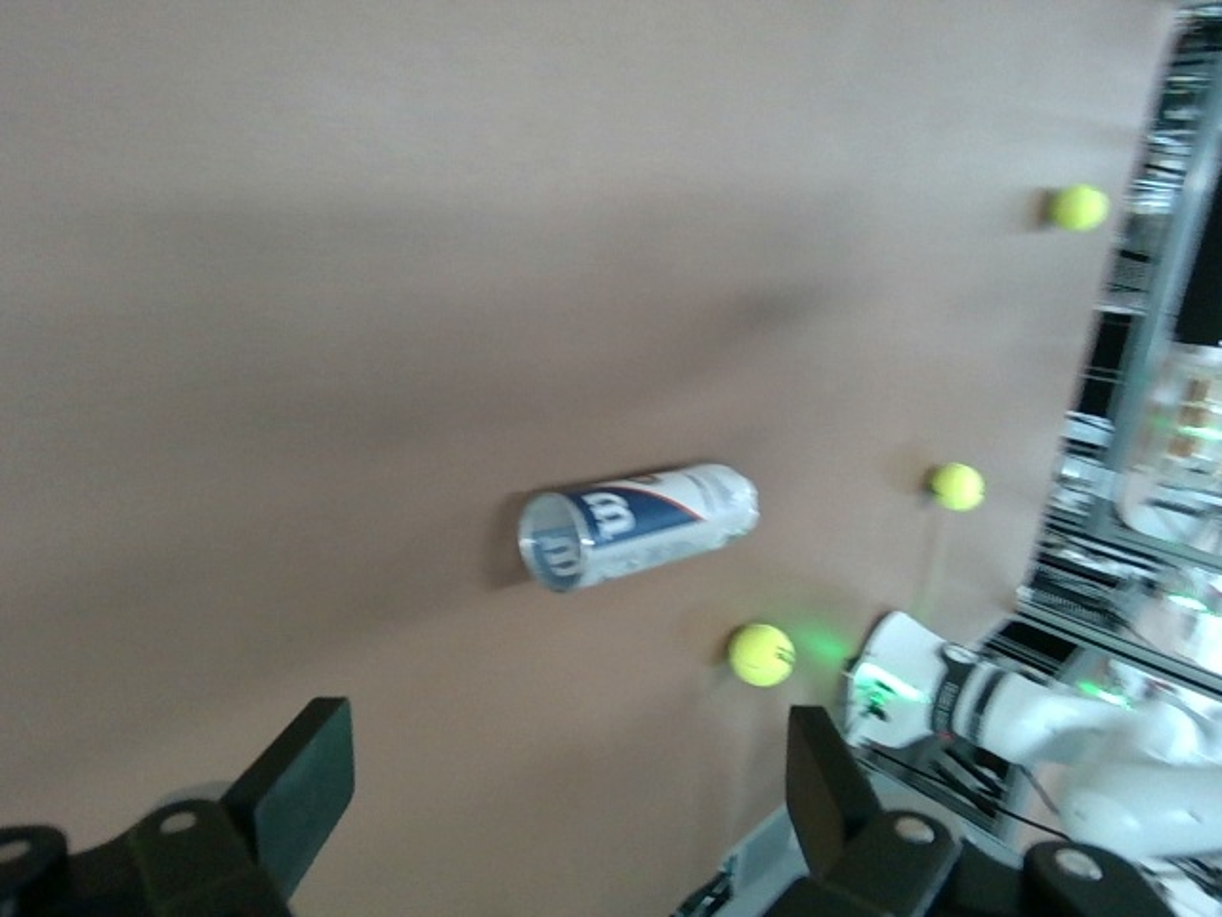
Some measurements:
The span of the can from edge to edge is 0.072 m.
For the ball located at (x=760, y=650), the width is 0.070 m.
